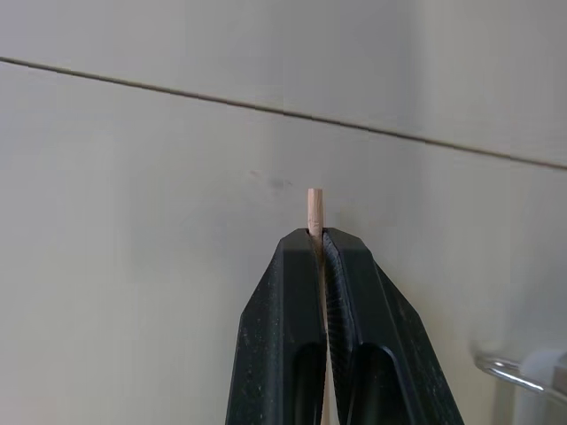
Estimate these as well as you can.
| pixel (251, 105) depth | 5.0 in |
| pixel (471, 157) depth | 5.6 in |
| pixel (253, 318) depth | 2.6 in |
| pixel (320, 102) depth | 5.3 in |
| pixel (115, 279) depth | 4.4 in |
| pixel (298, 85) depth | 5.2 in |
